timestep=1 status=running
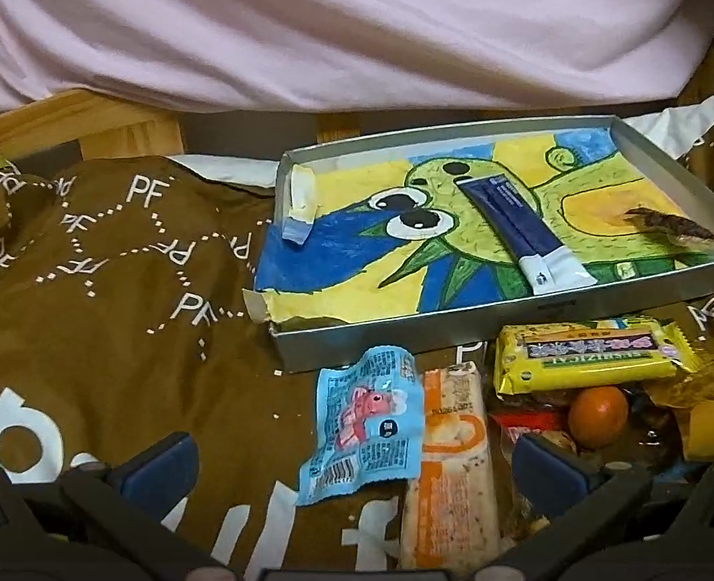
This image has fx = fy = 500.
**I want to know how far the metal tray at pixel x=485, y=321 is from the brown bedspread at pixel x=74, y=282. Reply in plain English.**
From the metal tray at pixel x=485, y=321 to the brown bedspread at pixel x=74, y=282 it is 27.3cm.

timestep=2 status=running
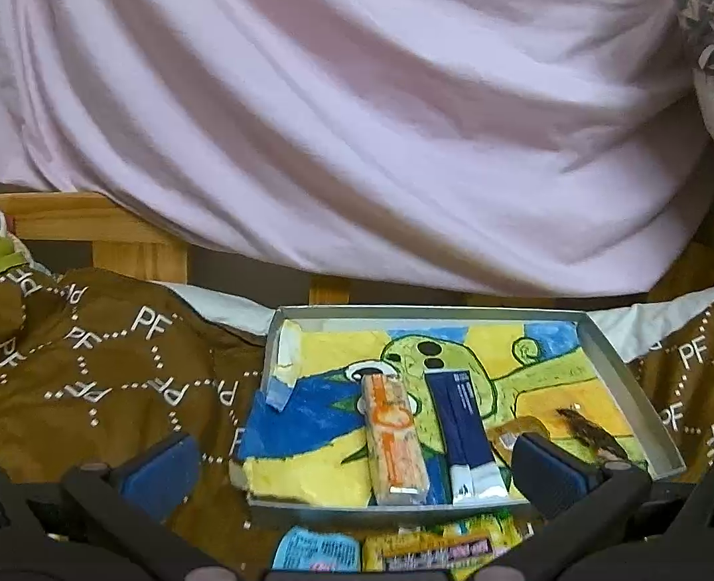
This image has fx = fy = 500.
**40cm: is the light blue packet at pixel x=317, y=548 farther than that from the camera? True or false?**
false

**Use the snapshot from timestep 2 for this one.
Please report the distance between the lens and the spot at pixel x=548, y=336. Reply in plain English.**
Seen from the camera, the spot at pixel x=548, y=336 lies at a depth of 53.0cm.

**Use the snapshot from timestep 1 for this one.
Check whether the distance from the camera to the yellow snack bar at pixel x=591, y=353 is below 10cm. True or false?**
false

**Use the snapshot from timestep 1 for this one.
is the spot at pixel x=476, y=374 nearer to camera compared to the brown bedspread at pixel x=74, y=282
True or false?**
true

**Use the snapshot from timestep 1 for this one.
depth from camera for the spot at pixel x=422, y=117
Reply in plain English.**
The spot at pixel x=422, y=117 appears at a camera distance of 49.3cm.

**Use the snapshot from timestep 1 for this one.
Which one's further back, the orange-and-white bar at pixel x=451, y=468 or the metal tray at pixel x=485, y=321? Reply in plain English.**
Between the orange-and-white bar at pixel x=451, y=468 and the metal tray at pixel x=485, y=321, the one lying at greater depth is the metal tray.

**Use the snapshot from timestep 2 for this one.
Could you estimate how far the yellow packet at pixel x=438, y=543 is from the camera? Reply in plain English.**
The yellow packet at pixel x=438, y=543 is at a depth of 29.6cm.

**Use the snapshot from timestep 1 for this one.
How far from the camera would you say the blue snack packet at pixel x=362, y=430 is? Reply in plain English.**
The blue snack packet at pixel x=362, y=430 is at a depth of 22.4cm.

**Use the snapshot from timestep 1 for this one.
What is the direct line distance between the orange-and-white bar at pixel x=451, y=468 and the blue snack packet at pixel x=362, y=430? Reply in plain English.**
The straight-line distance between the orange-and-white bar at pixel x=451, y=468 and the blue snack packet at pixel x=362, y=430 is 5.1cm.

